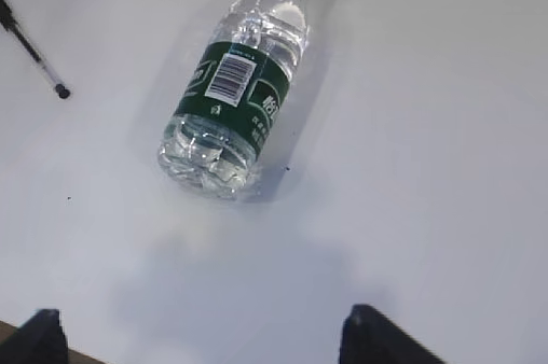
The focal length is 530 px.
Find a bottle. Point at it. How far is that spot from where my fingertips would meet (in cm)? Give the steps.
Where the fingertips would meet: pixel (199, 321), depth: about 12.1 cm
Bottle: pixel (218, 128), depth: about 30.9 cm
Ahead = object depth - fingertip depth = 30.9 - 12.1 = 18.8 cm
Right of the fingertips: about 0.9 cm
Down from the fingertips: about -7.4 cm
Straight-line distance = sqrt(ahead^2 + right^2 + down^2) = sqrt(18.8^2 + 0.9^2 + (-7.4)^2) = 20.2 cm
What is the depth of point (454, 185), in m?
0.333
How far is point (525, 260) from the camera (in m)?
0.311
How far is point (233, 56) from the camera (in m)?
0.321
